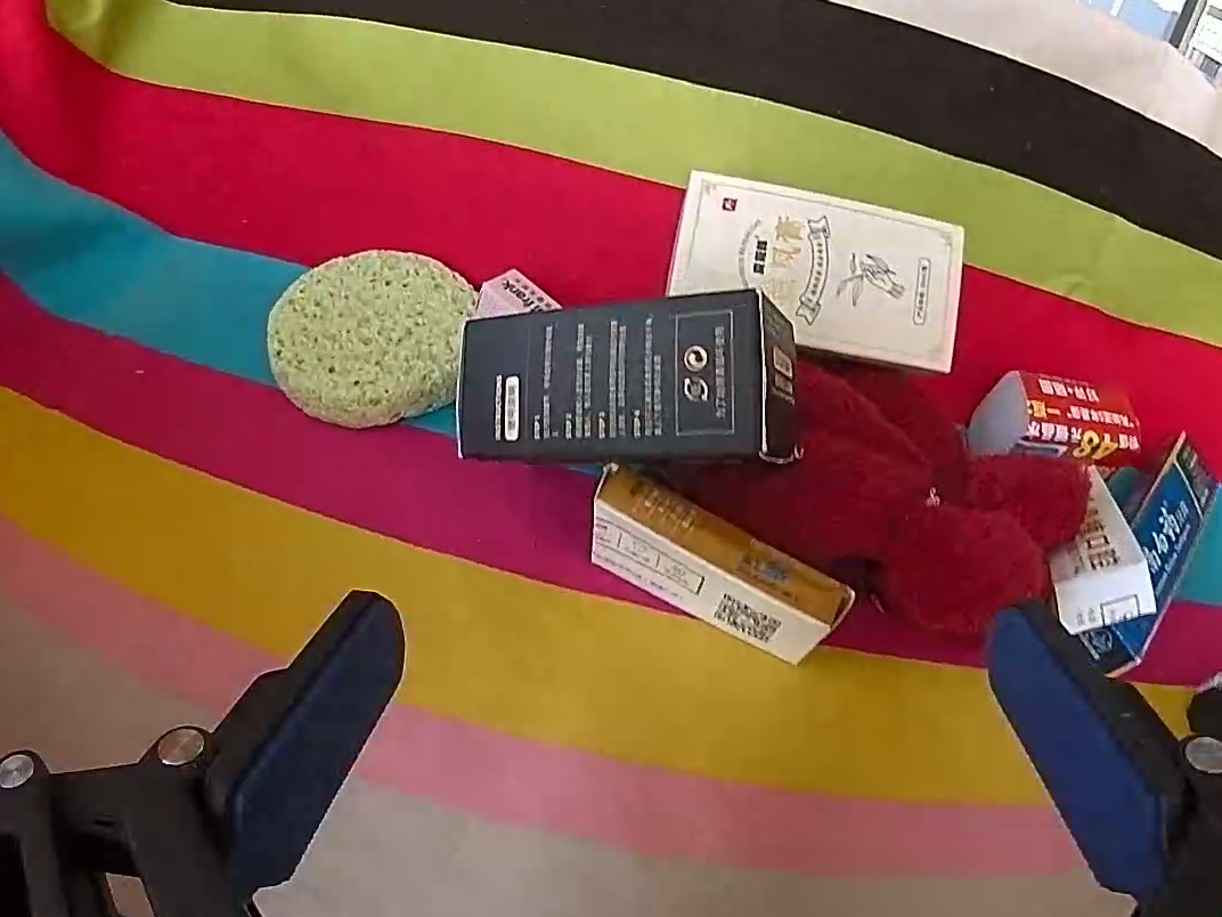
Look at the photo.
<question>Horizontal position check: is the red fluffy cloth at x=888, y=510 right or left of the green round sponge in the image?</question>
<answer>right</answer>
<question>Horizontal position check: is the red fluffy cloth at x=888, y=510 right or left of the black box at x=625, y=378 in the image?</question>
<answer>right</answer>
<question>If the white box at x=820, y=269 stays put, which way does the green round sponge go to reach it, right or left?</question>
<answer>right</answer>
